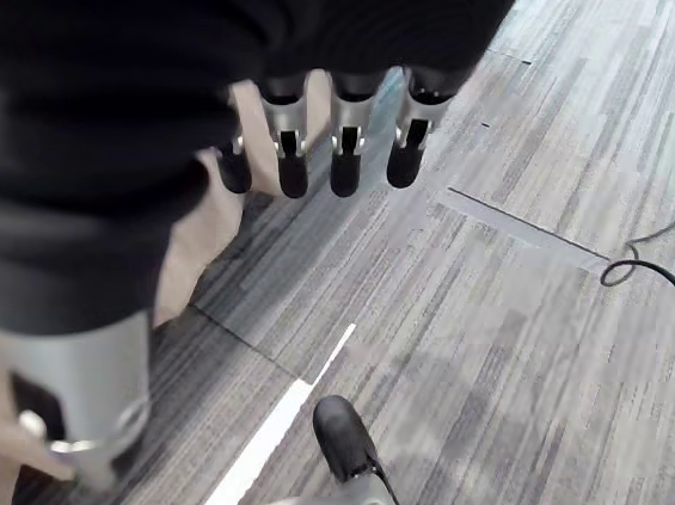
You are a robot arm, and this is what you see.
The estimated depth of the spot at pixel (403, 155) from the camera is 6.2 in.
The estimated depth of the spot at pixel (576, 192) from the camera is 28.7 in.
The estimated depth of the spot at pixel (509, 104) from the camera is 33.9 in.
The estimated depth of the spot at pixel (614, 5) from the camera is 41.1 in.
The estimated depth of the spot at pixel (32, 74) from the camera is 1.9 in.
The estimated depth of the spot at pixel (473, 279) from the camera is 25.6 in.
